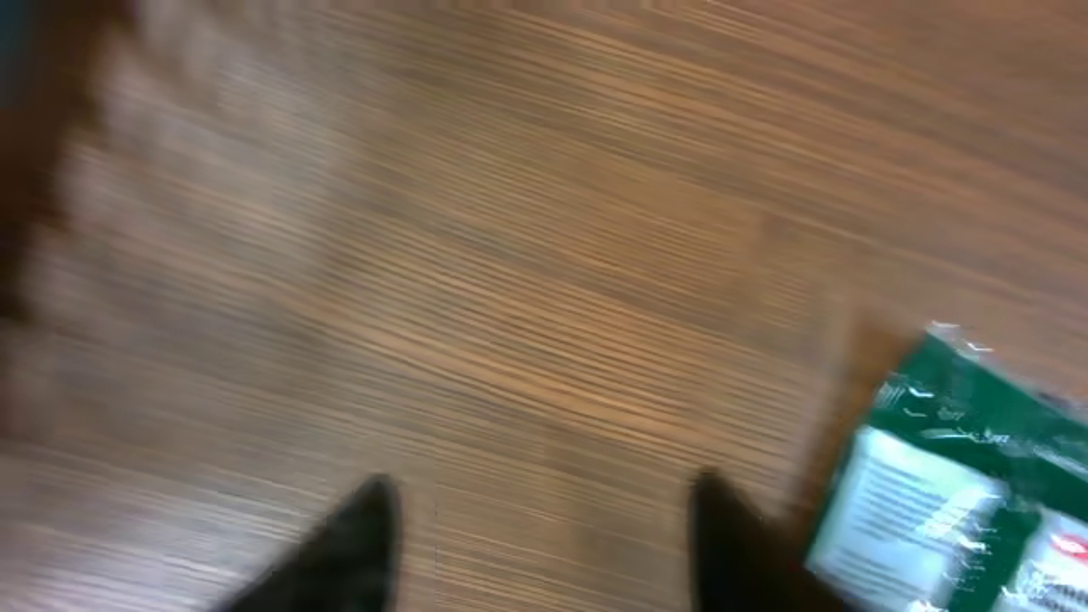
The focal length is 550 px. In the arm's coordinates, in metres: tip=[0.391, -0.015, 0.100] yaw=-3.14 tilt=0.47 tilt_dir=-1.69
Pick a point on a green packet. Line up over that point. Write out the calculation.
Green packet: at (954, 526)
Spot straight below the gripper: (523, 402)
Gap right in the image ≈ 0.169 m
Gap up in the image ≈ -0.048 m
Image right, in the arm's axes = (cos(yaw), sin(yaw)) = (cos(-3.14), sin(-3.14)) = (-1.000, -0.002)
Image up, in the arm's axes = (-sin(yaw), cos(yaw)) = (0.002, -1.000)
Move = gap right × image right + gap up × image up = 0.169 × (-1.000, -0.002) + (-0.048) × (0.002, -1.000) = (-0.169, 0.048) m
Goal = tip + move = (0.391, -0.015) + (-0.169, 0.048) = (0.222, 0.033) m
Length of the move = √((-0.169)² + 0.048²) = 0.176 m
Already lined up (within 0.02 m)? 0.176 ≥ 0.02, so no
